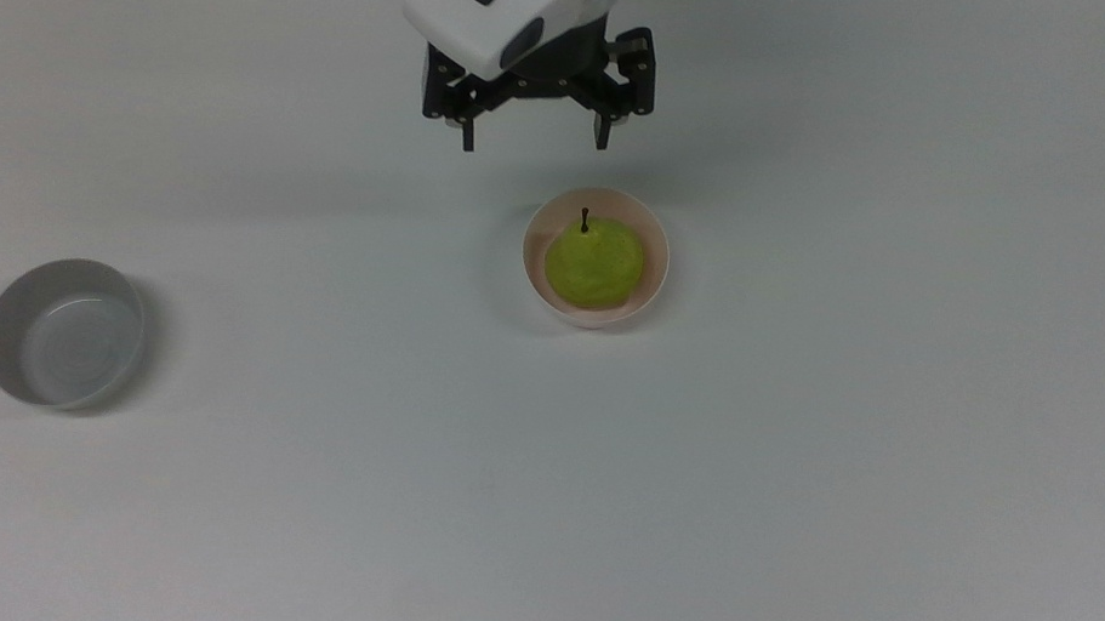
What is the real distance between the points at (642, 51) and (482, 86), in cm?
10.6
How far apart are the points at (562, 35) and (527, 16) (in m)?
0.055
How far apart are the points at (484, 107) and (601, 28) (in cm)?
10.5
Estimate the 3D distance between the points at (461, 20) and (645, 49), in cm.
15.9
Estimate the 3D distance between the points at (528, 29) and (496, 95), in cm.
12.6
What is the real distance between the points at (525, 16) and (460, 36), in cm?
3.5
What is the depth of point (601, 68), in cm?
67.3
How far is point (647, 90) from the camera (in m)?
0.693
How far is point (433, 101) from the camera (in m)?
0.691
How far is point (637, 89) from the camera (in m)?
0.691
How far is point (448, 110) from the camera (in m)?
0.709
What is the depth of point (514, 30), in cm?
55.0
